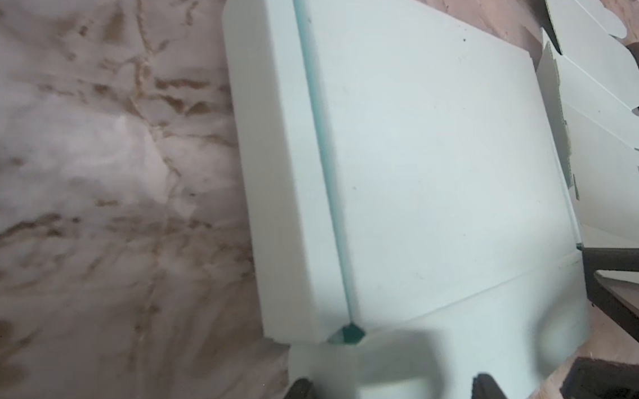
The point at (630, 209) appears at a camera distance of 0.30 metres.
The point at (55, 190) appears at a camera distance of 0.12 metres.
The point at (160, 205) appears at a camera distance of 0.13 metres.
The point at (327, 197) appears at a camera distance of 0.10 metres.
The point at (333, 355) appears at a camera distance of 0.09 metres.
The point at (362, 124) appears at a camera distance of 0.11 metres.
